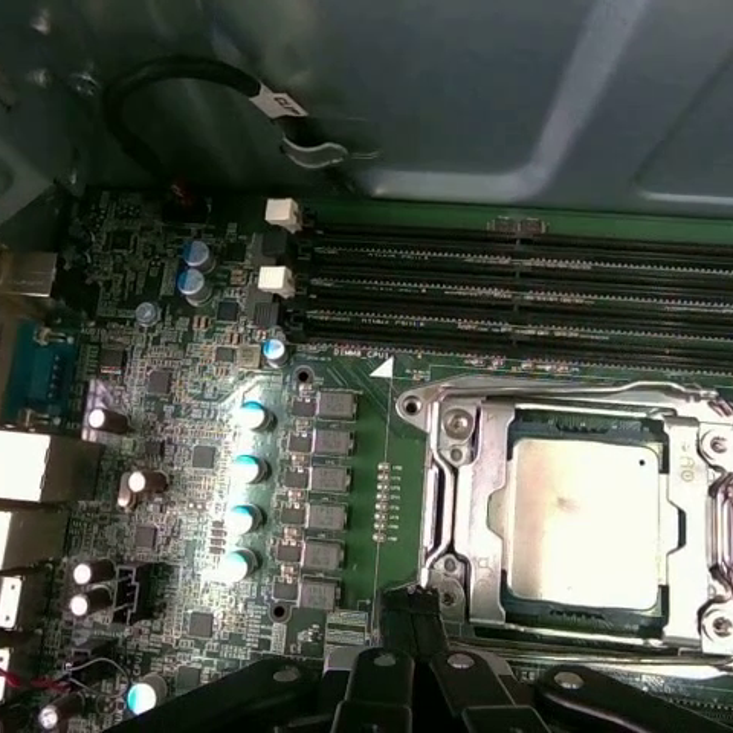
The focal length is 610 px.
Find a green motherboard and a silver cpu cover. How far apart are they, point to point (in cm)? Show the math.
Green motherboard: at (209, 629), depth ≈ 16.7 cm
Silver cpu cover: at (585, 523), depth ≈ 15.7 cm
Difference across the image ≈ 10.5 cm
Depth difference = 16.7 − 15.7 = 1.0 cm
Total distance = √(difference across the image² + depth difference²) = √(10.5² + 1.0²) = 10.5 cm
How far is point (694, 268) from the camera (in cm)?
17.3
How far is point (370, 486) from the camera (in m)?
0.171
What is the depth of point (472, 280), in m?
0.176
